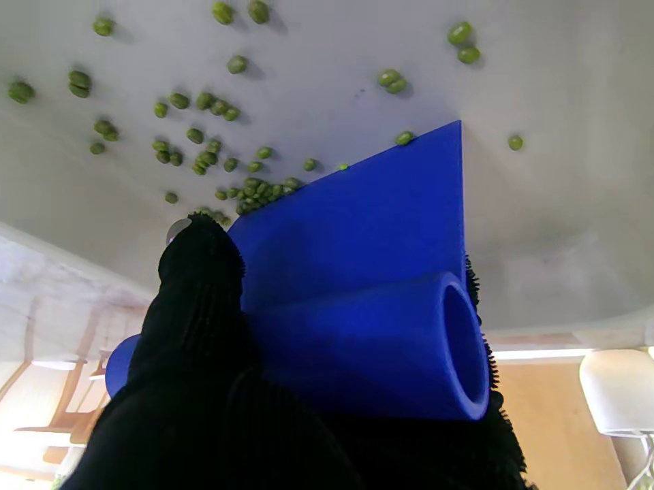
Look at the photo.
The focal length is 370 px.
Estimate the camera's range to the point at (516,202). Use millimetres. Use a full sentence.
The point at (516,202) appears at a camera distance of 175 mm.
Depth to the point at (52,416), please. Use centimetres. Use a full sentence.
Looking through the camera, the point at (52,416) is about 56.9 cm away.
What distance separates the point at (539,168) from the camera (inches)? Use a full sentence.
The point at (539,168) lies at roughly 6.1 in from the camera.
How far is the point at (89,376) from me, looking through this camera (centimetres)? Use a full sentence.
In this image, the depth of the point at (89,376) is roughly 60.4 cm.
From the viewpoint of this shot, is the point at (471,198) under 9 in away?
yes
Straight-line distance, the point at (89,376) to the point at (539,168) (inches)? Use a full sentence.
The distance from the point at (89,376) to the point at (539,168) is 28.0 in.
